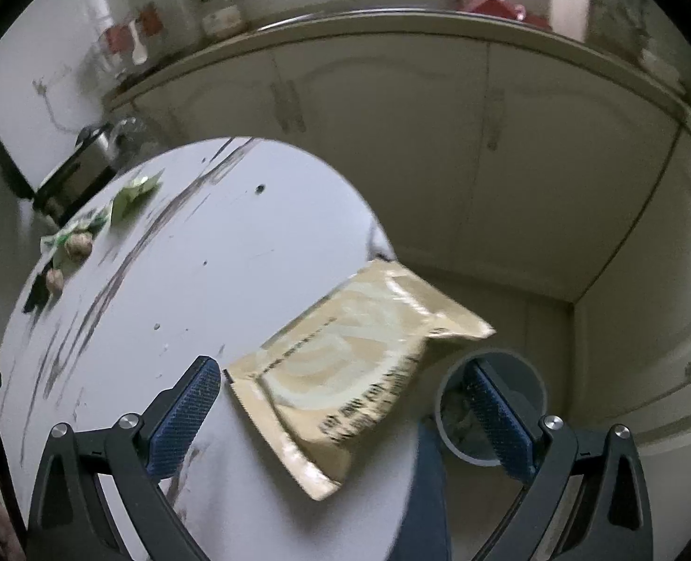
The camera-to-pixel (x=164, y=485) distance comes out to 98 millimetres.
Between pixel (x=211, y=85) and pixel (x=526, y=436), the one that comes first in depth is pixel (x=526, y=436).
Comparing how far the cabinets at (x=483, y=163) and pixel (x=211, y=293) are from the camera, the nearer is pixel (x=211, y=293).
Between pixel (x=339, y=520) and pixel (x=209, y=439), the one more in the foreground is pixel (x=339, y=520).
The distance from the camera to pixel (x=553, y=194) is 481 millimetres.
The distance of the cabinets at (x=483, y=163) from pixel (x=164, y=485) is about 655 millimetres.
